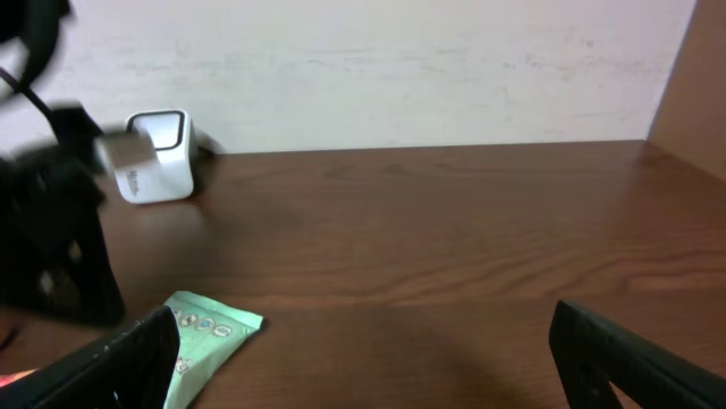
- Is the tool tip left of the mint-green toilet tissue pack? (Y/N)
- N
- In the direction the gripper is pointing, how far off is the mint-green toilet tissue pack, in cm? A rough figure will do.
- 13 cm
